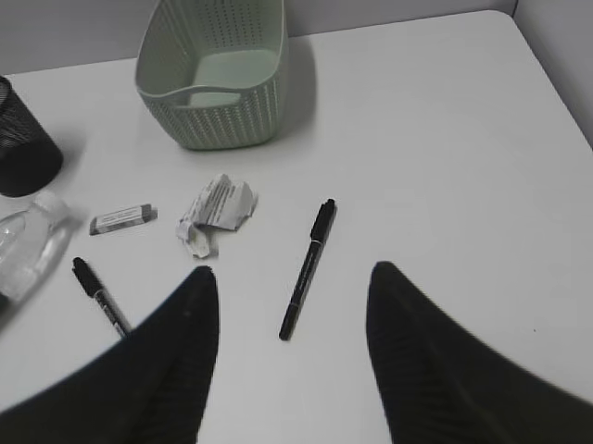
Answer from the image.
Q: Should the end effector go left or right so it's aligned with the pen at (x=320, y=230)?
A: Right
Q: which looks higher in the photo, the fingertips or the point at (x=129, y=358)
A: The fingertips
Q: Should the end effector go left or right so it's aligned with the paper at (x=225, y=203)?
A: Left
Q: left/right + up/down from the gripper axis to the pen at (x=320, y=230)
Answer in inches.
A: 1.1 in right, 4.6 in down
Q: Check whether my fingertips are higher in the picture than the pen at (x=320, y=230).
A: No
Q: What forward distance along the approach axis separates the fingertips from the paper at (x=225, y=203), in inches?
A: 11.3 in
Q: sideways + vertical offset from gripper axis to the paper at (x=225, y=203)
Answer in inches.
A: 2.3 in left, 3.9 in down
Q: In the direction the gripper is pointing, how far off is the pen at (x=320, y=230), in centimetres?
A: 26.3 cm
